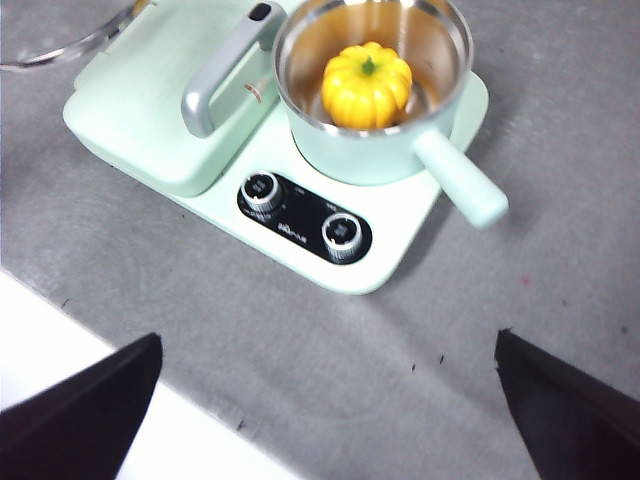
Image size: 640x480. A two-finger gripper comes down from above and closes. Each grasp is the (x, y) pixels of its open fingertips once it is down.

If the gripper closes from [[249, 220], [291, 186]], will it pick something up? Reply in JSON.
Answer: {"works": true}

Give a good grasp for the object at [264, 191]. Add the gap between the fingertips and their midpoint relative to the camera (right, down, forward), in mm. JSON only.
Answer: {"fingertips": [[239, 167], [287, 225]], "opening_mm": 77, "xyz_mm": [-59, -39, 409]}

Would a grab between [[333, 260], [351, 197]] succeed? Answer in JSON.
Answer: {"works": false, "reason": "blocked"}

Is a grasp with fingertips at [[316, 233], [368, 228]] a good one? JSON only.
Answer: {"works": true}

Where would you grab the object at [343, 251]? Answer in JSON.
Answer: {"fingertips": [[312, 242], [373, 233]]}

